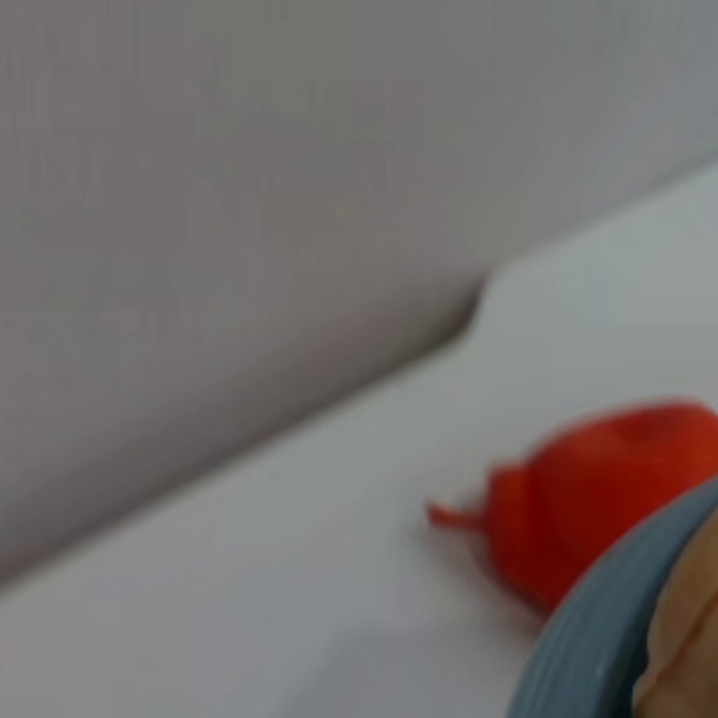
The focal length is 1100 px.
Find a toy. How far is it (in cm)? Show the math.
Position in the image: (598, 497)
Edge pixels: (484, 562), (688, 401)
Size in the image = √((688 − 484)² + (562 − 401)²) = 260 px
Actual size ≈ 8.2 cm
Distance from the camera = focal length × actual size ÷ size in the image = 1100 × 8.2 ÷ 260 = 34.7 cm
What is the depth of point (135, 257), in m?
0.339
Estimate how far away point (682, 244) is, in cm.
49.9
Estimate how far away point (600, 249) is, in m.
0.494
